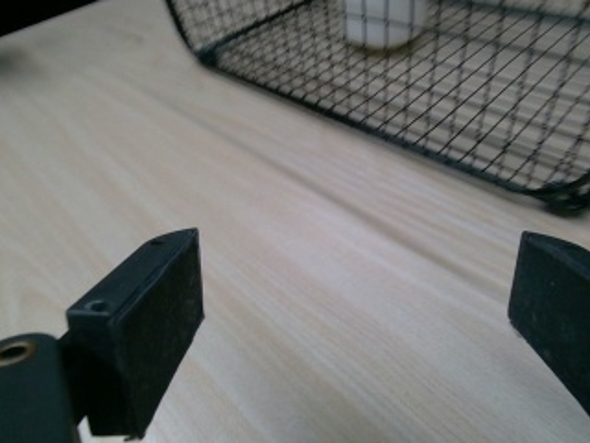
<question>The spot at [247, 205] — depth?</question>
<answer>Close to 215 millimeters.</answer>
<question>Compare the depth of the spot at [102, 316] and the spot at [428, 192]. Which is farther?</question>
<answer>The farther one is the spot at [428, 192].</answer>
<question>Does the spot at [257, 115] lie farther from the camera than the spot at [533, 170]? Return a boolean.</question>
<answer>True</answer>
